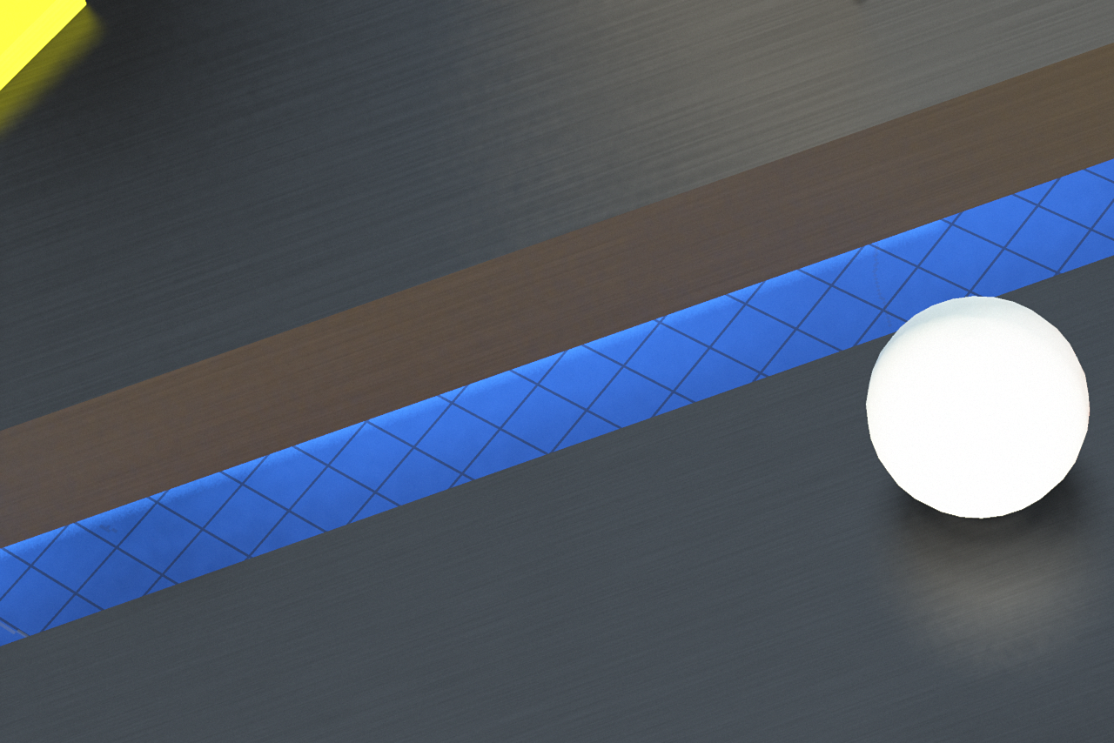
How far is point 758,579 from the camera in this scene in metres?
0.65

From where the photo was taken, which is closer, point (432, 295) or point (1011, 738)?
point (432, 295)

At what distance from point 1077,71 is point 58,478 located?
104 mm

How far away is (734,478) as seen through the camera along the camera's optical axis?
0.66m

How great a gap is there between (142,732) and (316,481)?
0.249 ft

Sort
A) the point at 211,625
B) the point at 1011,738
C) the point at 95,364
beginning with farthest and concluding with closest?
the point at 211,625, the point at 1011,738, the point at 95,364

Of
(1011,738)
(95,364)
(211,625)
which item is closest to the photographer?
(95,364)

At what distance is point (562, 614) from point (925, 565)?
72 mm

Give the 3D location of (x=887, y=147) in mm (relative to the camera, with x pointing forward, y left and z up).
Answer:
(311, -31, 21)

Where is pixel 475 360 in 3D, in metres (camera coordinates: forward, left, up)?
(0.317, 0.008, 0.001)

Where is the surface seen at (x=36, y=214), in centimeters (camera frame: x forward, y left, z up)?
(32.0, 5.1, 1.5)

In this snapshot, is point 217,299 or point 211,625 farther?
point 211,625

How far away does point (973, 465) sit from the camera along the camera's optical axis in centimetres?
61.9

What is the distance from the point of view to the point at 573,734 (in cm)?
63.5

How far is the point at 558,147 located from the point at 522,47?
1.4 cm

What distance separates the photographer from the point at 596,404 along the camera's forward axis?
0.70m

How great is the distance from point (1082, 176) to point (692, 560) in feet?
0.44

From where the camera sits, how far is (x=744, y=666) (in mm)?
638

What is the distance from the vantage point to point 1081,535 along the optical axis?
64.2 centimetres

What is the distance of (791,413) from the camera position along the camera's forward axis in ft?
2.20

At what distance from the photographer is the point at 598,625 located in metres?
0.65

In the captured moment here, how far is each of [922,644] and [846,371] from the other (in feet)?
0.22
